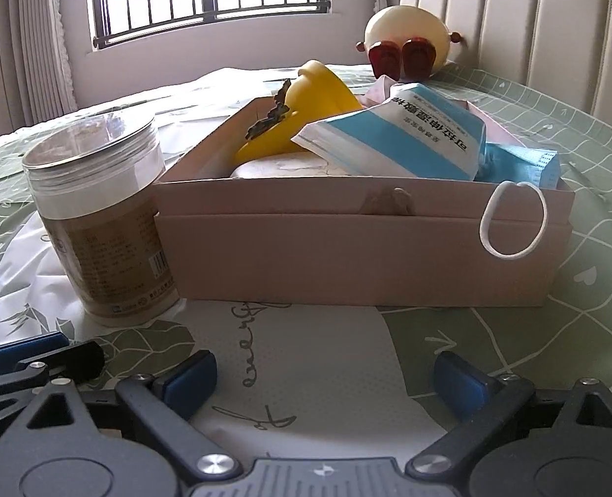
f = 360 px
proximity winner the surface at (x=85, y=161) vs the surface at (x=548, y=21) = The surface at (x=85, y=161).
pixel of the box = (x=362, y=252)
